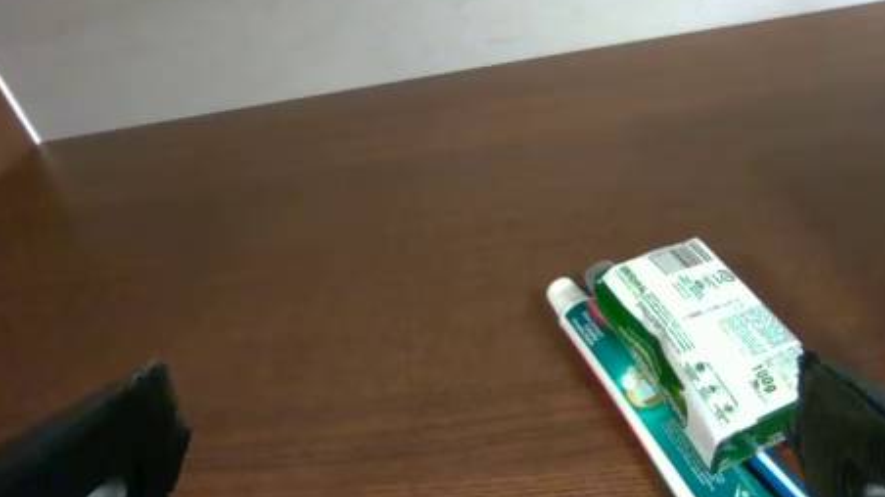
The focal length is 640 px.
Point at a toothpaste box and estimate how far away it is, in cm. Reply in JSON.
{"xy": [707, 341], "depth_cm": 24.4}
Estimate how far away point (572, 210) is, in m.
0.408
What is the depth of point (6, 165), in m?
0.645
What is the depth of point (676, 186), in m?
0.407
